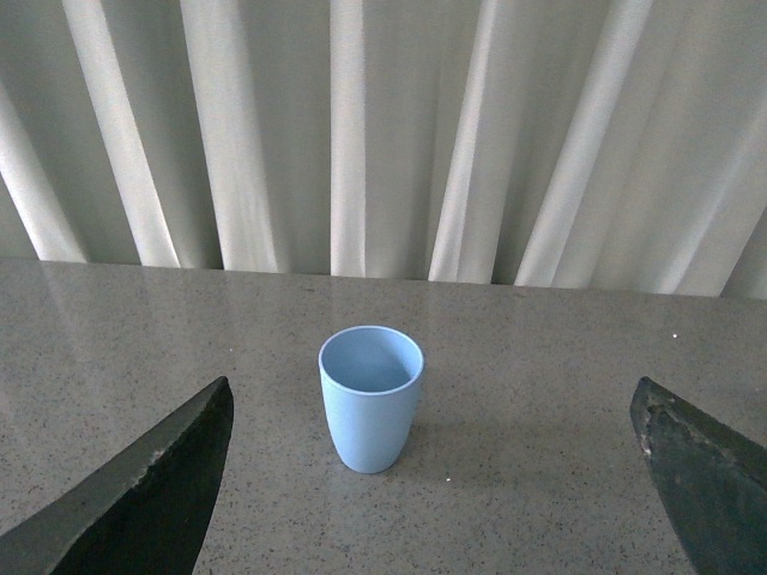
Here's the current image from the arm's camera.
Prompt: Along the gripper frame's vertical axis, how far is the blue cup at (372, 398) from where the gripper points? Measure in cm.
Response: 15.6 cm down.

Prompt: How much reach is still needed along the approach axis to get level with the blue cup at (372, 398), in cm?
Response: 17.1 cm.

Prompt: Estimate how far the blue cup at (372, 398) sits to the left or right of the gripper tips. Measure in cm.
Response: 1.6 cm to the left.

